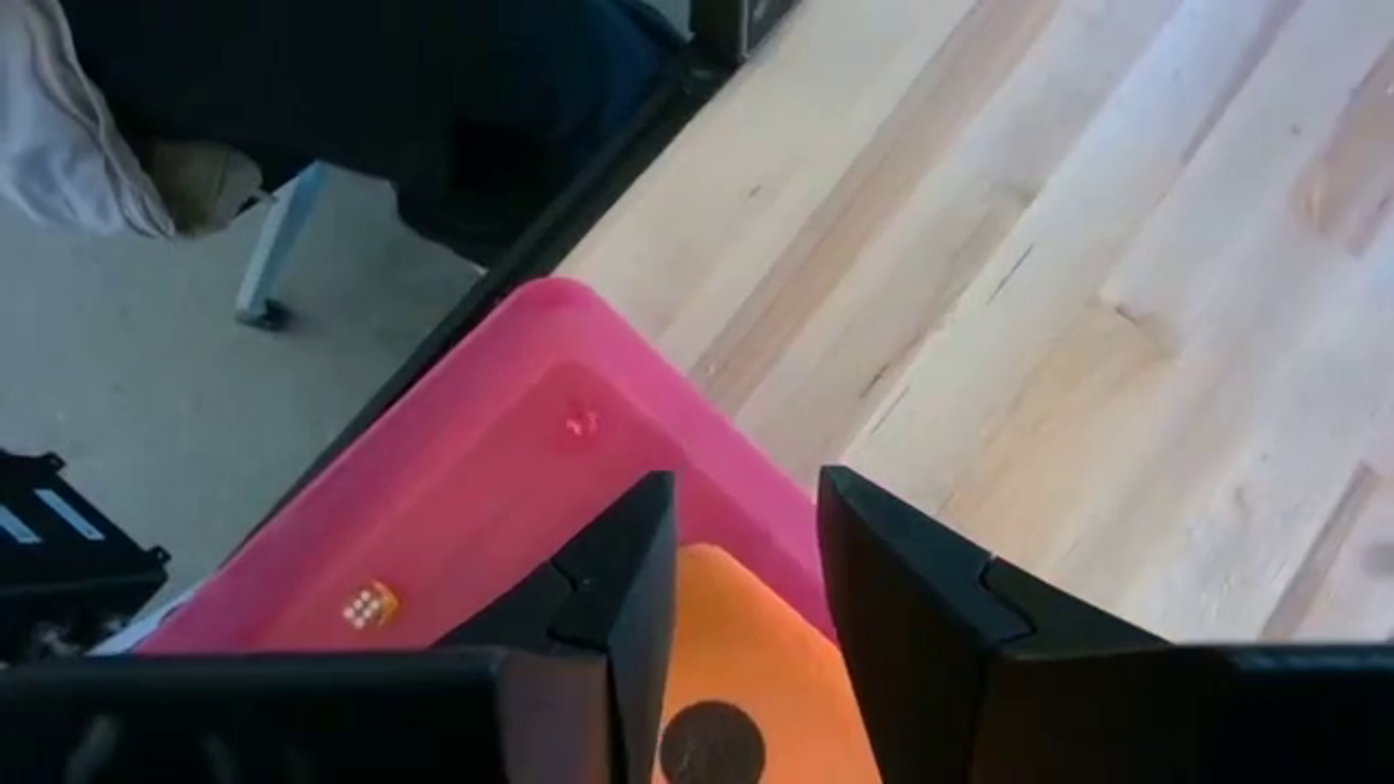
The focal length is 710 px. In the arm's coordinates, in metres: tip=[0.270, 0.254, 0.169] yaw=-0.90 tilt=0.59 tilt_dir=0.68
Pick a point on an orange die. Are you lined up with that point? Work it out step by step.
Orange die: pixel (730, 676)
Spot straight below the gripper: (724, 536)
Offset right in the picture ≈ -0.005 m
Offset up in the picture ≈ -0.027 m
Picture right, in the arm's axes = (cos(yaw), sin(yaw)) = (cos(-0.90), sin(-0.90)) = (0.622, -0.783)
Picture up, in the arm's axes = (-sin(yaw), cos(yaw)) = (0.783, 0.622)
Move = offset right · picture right + offset up · picture up = -0.005 · (0.622, -0.783) + (-0.027) · (0.783, 0.622) = (-0.024, -0.013) m
Target = tip + move = (0.270, 0.254) + (-0.024, -0.013) = (0.246, 0.241) m
Length of the move = √((-0.024)² + (-0.013)²) = 0.027 m
Lined up (within 0.02 m)? 0.027 ≥ 0.02, so no
